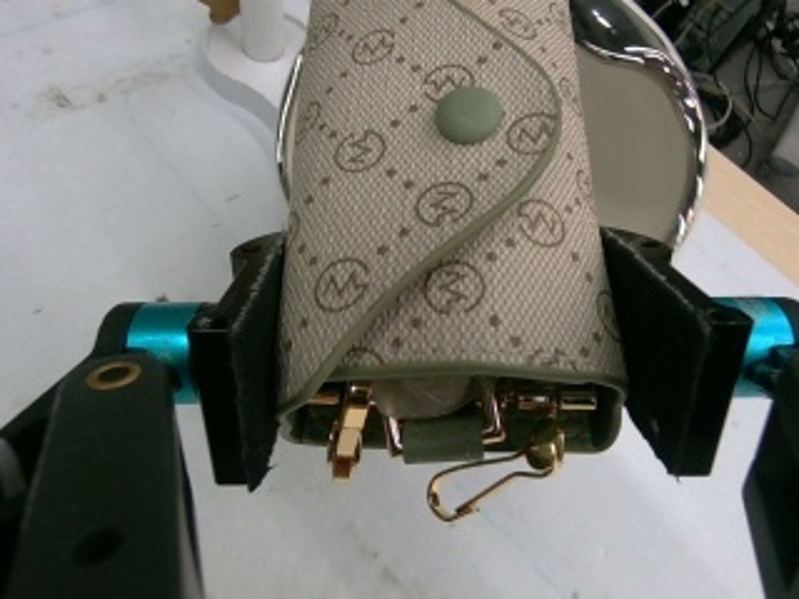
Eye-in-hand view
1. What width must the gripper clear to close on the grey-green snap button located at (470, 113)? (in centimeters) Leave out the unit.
1.1
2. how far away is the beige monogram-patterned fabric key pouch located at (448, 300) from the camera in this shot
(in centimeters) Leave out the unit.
8.5
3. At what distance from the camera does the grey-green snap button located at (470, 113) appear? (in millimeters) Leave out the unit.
92
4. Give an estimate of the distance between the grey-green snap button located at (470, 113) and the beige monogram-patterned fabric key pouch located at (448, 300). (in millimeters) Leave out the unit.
33
